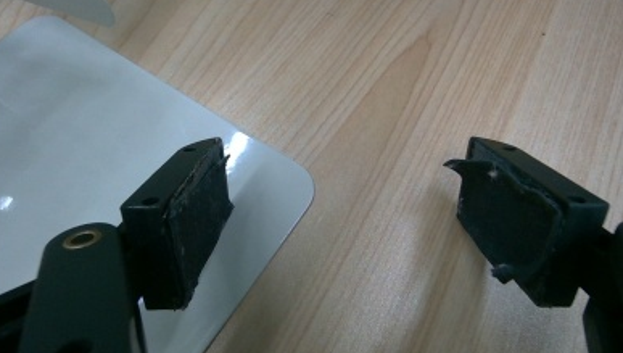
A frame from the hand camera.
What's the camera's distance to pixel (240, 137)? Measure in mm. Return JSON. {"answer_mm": 113}
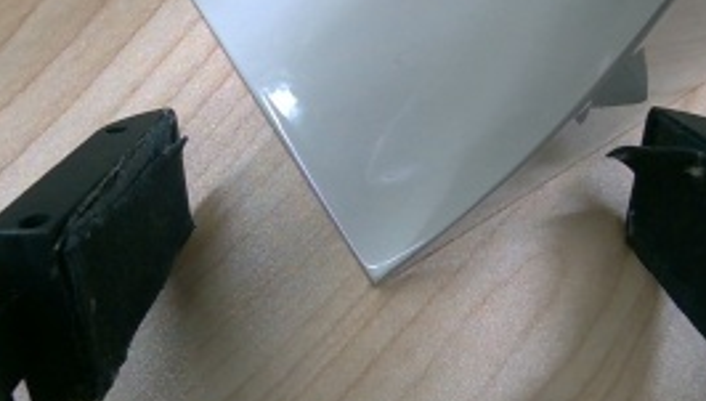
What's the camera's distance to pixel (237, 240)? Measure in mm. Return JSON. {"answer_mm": 102}
